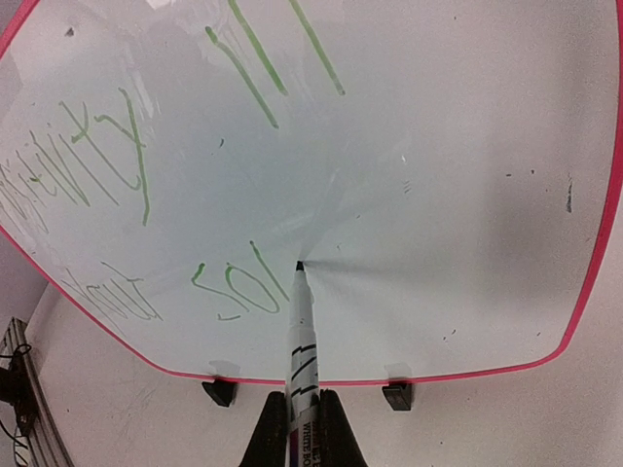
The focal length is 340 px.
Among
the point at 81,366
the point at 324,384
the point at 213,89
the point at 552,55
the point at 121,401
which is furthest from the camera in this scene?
the point at 81,366

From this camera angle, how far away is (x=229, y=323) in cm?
19.2

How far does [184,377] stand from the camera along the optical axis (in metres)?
0.312

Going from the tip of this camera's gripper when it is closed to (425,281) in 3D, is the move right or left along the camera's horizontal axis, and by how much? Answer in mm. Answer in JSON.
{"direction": "right", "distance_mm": 49}

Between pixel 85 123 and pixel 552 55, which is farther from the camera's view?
pixel 85 123

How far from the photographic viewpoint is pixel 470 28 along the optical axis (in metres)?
0.065

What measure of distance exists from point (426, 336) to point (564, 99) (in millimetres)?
132

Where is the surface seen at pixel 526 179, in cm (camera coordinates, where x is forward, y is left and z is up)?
(9.1, -7.1, 1.8)

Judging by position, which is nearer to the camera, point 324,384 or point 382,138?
point 382,138

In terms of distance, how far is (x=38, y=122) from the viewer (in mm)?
109

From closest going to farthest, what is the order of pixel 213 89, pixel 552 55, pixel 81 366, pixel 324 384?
1. pixel 552 55
2. pixel 213 89
3. pixel 324 384
4. pixel 81 366

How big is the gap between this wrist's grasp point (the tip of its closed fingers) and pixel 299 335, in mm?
23

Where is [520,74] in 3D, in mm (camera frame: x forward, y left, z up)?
(69, -57, 42)

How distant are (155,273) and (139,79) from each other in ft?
0.361

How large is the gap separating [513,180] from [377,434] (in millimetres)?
204

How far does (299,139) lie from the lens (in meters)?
0.099

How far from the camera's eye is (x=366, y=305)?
0.154 m

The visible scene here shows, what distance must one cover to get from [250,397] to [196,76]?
0.264 meters

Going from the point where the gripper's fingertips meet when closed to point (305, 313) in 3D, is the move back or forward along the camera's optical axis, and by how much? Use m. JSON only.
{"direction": "forward", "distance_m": 0.024}

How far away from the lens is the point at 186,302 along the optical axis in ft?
0.608

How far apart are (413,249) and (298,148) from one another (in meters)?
0.058

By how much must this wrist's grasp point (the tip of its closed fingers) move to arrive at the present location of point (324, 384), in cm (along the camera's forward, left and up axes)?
(14.7, -1.4, -6.5)

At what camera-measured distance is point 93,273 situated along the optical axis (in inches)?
7.41

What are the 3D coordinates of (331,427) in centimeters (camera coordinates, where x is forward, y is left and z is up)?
(7.1, -0.7, -4.6)

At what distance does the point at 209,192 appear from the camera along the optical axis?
0.398ft

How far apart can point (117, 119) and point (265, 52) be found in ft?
0.204

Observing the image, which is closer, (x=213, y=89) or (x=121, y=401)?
(x=213, y=89)
